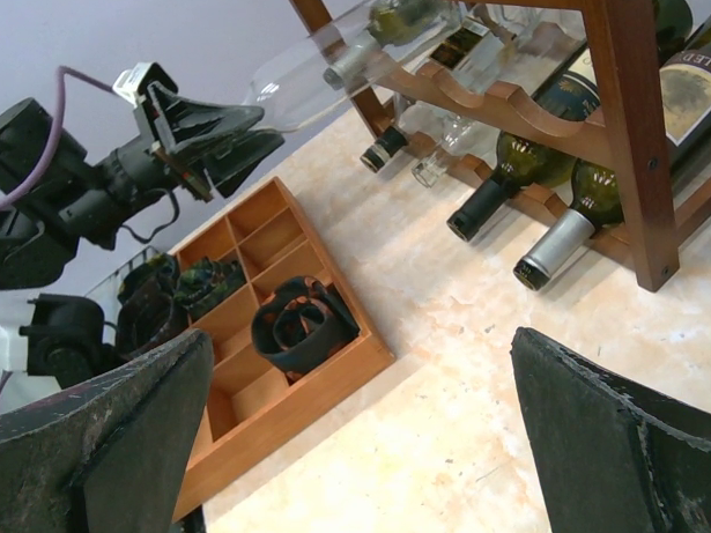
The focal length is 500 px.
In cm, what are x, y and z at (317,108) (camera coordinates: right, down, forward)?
(-3.4, -14.1, 44.7)

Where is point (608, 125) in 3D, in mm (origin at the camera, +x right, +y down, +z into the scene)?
(145, -81, 279)

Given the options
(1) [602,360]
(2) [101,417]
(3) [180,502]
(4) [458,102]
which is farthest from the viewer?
(3) [180,502]

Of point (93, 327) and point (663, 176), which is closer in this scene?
point (663, 176)

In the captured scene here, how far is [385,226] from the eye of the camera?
1.909 ft

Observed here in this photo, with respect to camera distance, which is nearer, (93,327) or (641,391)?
(641,391)

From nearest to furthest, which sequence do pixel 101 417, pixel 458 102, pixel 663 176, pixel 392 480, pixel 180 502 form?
pixel 101 417 → pixel 663 176 → pixel 392 480 → pixel 458 102 → pixel 180 502

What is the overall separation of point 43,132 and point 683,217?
1.666ft

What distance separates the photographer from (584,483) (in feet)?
0.320

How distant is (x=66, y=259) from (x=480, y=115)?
39.2 cm

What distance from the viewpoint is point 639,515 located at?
3.05 inches

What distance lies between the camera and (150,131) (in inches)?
17.34

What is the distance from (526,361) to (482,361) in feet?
0.947

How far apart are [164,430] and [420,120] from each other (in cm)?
55.8

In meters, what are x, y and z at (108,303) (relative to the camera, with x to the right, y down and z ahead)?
(-0.396, 0.059, 0.814)

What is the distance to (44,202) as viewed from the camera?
17.50 inches

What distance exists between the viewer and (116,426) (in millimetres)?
93

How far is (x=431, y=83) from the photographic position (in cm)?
43.5

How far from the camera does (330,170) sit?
2.370ft

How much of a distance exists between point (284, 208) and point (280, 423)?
0.280 m

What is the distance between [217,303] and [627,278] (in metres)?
0.418

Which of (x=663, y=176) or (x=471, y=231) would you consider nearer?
(x=663, y=176)

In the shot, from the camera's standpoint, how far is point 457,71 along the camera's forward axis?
0.584 metres
